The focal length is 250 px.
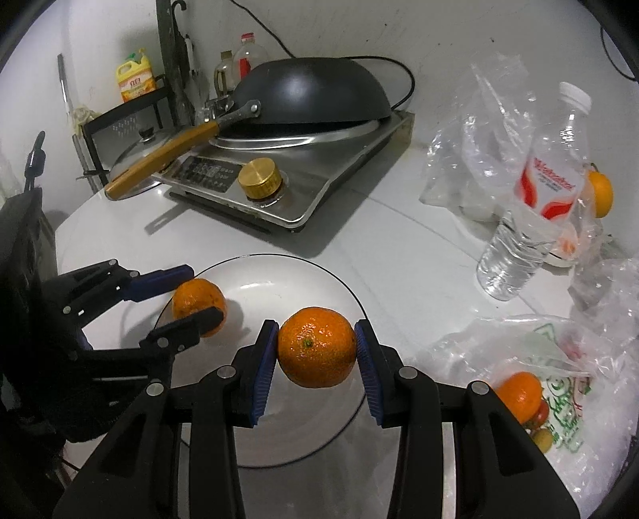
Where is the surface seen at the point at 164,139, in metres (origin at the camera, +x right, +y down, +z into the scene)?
(-0.369, -0.296, 0.462)

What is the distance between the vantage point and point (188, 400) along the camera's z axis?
0.215 feet

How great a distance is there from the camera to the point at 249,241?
28.5cm

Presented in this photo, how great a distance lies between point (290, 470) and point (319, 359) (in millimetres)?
111

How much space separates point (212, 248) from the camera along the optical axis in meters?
0.280

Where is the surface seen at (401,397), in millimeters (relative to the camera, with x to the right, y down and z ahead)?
(28, 45, 69)

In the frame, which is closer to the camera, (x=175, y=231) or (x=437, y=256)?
(x=437, y=256)

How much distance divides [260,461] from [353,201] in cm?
31.4

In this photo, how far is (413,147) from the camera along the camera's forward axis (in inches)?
18.83

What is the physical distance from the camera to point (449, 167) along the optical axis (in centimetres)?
27.0

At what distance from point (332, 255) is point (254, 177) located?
116mm

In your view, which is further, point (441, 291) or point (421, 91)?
point (421, 91)

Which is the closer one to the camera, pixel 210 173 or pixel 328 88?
pixel 210 173

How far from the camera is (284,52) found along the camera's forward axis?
19.03 inches

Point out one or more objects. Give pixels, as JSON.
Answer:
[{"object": "clear plastic bag", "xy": [519, 351]}, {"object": "rack", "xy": [125, 108]}, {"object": "water bottle", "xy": [531, 216]}]

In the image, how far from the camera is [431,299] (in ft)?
0.722

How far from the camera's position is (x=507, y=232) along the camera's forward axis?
17.4 cm

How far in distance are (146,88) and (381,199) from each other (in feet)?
3.035
